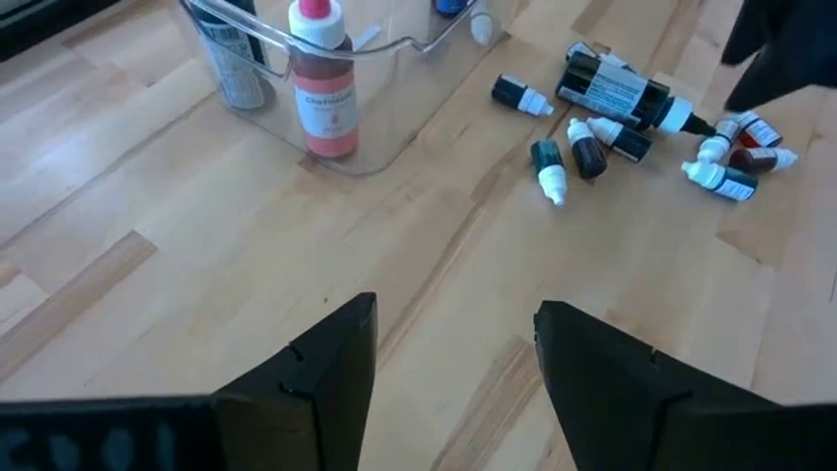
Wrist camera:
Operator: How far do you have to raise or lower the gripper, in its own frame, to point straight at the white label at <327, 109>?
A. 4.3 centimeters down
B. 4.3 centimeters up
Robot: B
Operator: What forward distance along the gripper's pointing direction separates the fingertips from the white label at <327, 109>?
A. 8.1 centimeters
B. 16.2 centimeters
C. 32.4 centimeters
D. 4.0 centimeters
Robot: B
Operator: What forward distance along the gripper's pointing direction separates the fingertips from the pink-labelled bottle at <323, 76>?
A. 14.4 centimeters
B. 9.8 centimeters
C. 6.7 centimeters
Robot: A
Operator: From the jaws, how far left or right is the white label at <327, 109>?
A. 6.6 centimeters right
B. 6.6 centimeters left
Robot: B
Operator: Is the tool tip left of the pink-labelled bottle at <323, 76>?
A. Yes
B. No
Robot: B
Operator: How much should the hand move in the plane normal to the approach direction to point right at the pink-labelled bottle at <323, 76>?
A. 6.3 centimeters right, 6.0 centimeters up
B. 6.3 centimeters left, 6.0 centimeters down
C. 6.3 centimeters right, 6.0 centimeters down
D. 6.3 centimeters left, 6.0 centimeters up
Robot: D
